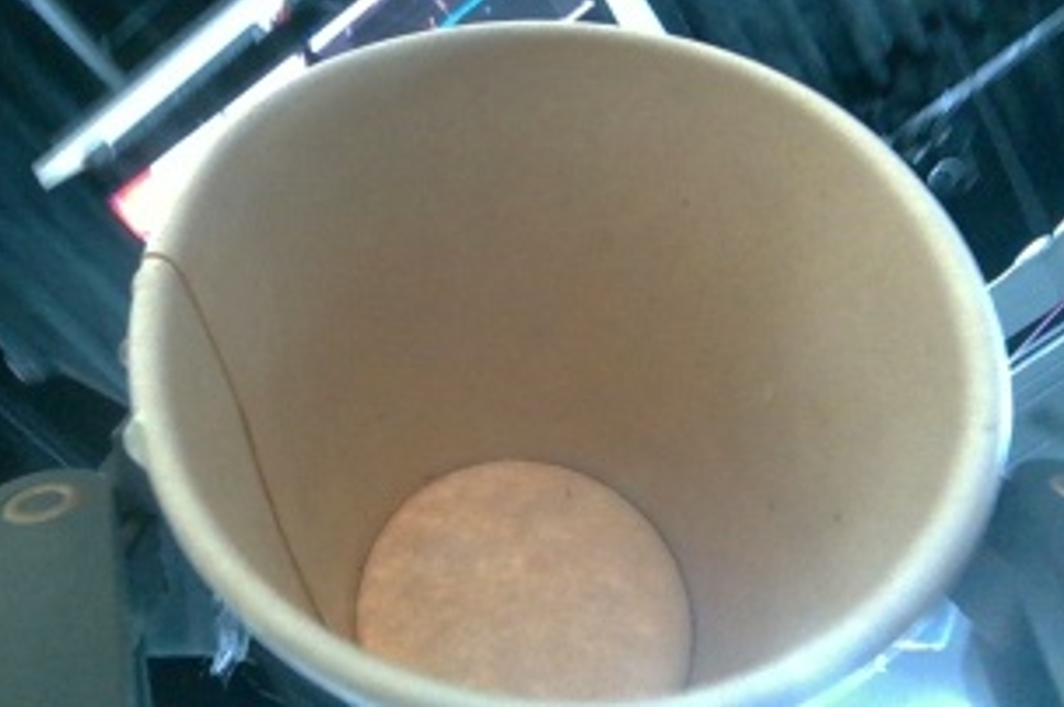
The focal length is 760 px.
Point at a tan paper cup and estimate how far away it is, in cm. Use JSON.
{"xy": [547, 250], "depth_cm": 12.7}
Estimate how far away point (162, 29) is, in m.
1.858
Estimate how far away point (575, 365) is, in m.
0.145
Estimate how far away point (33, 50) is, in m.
1.883
